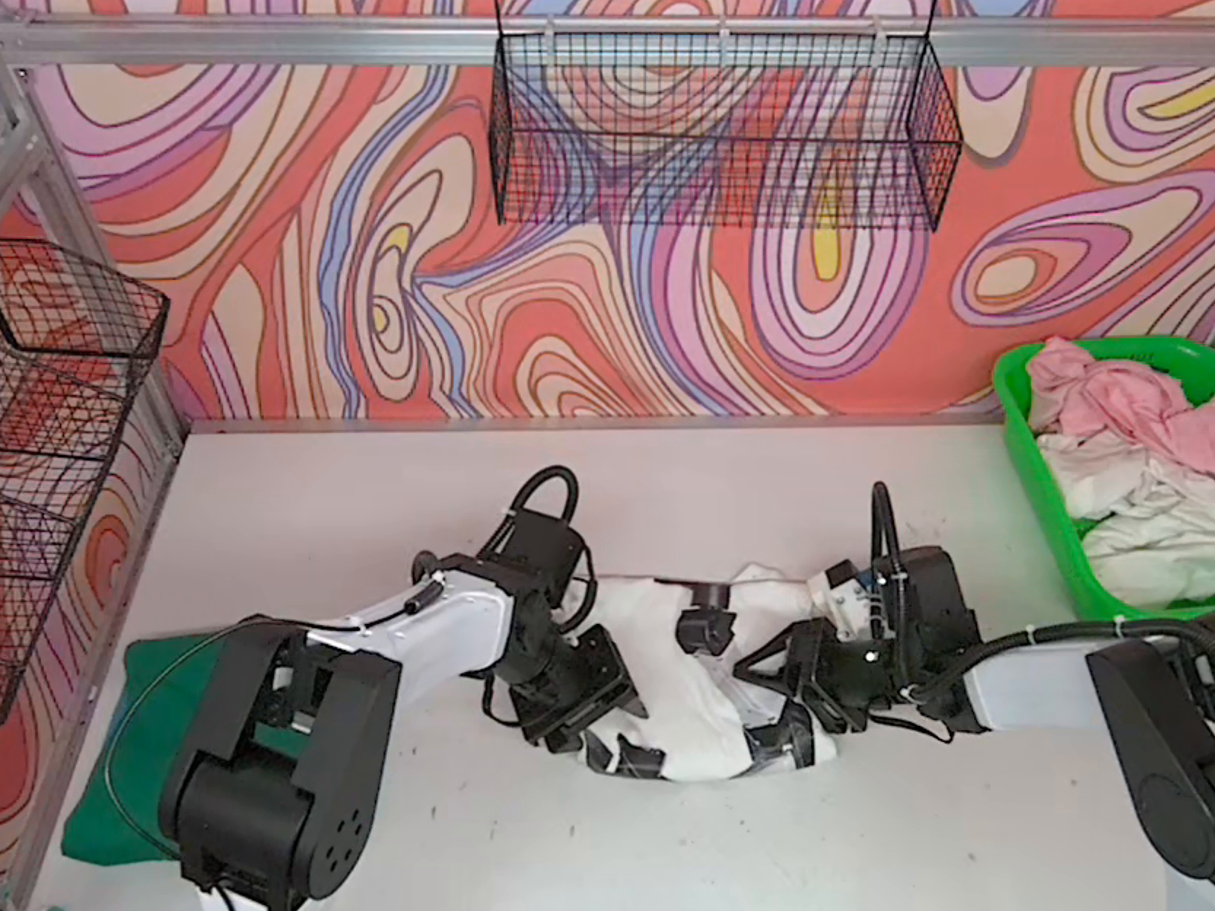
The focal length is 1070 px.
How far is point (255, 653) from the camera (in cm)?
55.4
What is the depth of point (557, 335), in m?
1.20
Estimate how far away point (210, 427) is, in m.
1.27
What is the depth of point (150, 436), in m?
1.24
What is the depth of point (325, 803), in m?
0.53
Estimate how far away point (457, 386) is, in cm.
124.3
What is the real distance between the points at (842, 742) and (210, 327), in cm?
80.3
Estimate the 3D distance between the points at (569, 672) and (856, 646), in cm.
24.9
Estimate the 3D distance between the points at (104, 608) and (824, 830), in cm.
77.0
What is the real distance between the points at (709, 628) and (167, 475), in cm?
66.5
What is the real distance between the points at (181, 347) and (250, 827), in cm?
80.3
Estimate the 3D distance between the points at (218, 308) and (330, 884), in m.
0.80
